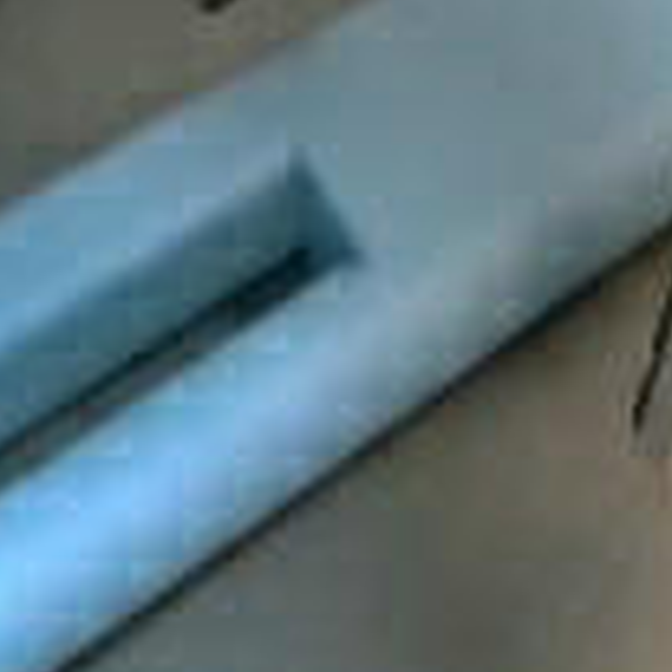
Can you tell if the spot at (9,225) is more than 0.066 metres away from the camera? yes
